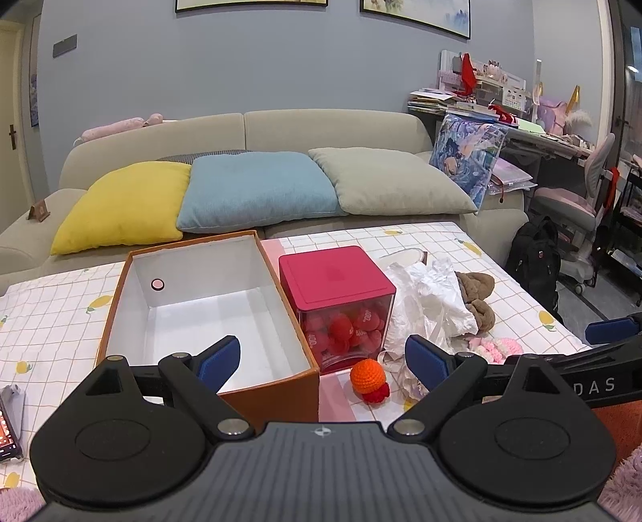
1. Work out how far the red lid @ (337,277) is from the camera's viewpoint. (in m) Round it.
Approximately 0.36 m.
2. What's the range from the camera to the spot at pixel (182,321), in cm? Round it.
Close to 44 cm.
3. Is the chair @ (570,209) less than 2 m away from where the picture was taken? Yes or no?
yes
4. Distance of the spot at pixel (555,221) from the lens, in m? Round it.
Its depth is about 1.23 m.
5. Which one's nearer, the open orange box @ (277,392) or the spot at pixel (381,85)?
Looks like the open orange box @ (277,392).
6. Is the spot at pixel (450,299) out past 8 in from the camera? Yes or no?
yes
